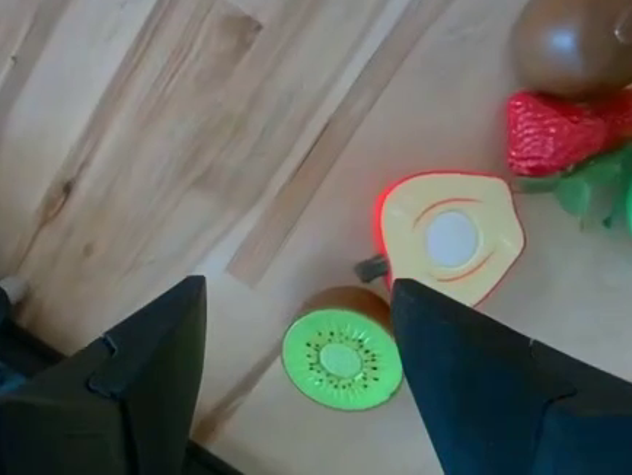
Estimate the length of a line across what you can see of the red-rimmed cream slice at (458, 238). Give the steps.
Actual size ≈ 5.6 cm
Edge pixels: (380, 238), (523, 238)
Size in pixels = 523 − 380 = 143 px
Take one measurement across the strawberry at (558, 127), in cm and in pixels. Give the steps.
Actual size ≈ 2.6 cm
Edge pixels: (558, 101), (558, 171)
Size in pixels = 171 − 101 = 70 px
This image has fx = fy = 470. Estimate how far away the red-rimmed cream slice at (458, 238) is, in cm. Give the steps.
Distance = focal length × actual size ÷ size in pixels = 470 × 5.6 ÷ 143 = 18.4 cm
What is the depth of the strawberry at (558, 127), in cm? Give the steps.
Distance = focal length × actual size ÷ size in pixels = 470 × 2.6 ÷ 70 = 17.5 cm
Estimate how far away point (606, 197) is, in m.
0.177
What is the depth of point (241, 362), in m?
0.223
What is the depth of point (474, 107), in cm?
19.2
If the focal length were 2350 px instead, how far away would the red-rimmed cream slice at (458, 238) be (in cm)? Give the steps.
Distance = focal length × actual size ÷ size in pixels = 2350 × 5.6 ÷ 143 = 92.0 cm
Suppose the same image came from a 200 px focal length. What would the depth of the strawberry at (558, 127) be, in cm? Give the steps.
Distance = focal length × actual size ÷ size in pixels = 200 × 2.6 ÷ 70 = 7.4 cm
